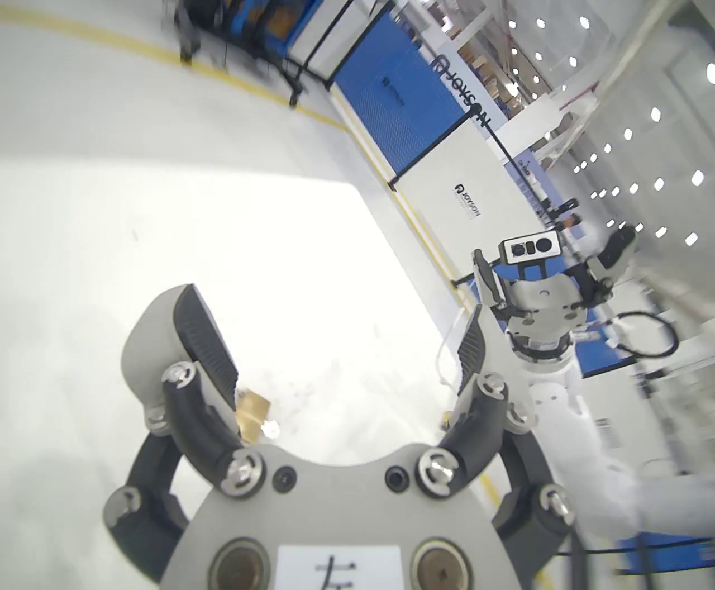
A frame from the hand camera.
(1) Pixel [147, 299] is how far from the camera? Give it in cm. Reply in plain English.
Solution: The depth of pixel [147, 299] is 25.5 centimetres.
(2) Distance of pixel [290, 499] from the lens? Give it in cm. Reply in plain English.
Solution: The camera sees pixel [290, 499] at a depth of 5.6 centimetres.
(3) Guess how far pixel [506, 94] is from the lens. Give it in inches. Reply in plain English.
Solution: The camera is separated from pixel [506, 94] by 204.0 inches.
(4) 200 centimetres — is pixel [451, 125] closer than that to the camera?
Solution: no
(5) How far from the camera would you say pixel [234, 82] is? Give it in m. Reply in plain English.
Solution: Looking through the camera, pixel [234, 82] is about 1.752 metres away.
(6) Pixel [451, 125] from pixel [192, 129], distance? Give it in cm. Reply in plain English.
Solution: The 3D distance between pixel [451, 125] and pixel [192, 129] comes to 236.0 centimetres.
